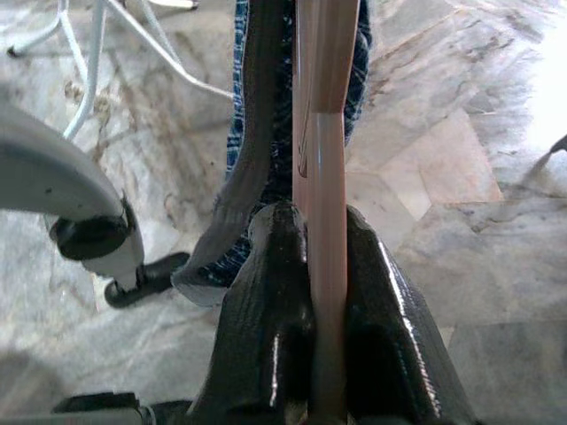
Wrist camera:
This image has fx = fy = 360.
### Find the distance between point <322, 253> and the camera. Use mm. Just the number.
61

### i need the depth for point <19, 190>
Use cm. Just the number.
31.9

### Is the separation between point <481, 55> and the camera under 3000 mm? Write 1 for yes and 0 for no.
1

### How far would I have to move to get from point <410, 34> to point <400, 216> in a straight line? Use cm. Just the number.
73.0

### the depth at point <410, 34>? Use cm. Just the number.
123.8

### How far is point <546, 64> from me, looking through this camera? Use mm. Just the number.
1206

